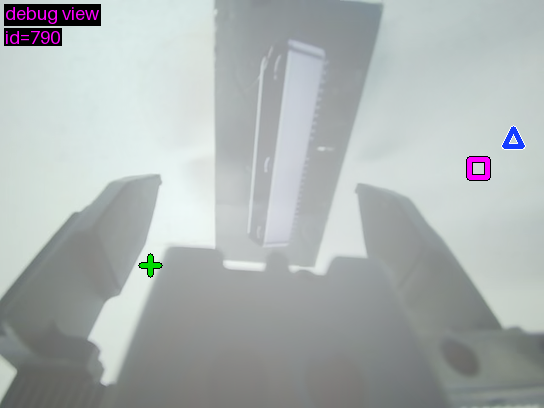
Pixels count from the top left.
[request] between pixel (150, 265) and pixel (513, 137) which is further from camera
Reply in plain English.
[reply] Of pixel (150, 265) and pixel (513, 137), the camera is farther from pixel (150, 265).
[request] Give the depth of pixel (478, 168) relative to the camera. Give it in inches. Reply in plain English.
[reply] The distance from the camera to pixel (478, 168) comes out to 5.2 inches.
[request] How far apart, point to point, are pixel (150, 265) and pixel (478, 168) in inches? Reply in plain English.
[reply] The Euclidean distance from pixel (150, 265) to pixel (478, 168) measures 7.8 inches.
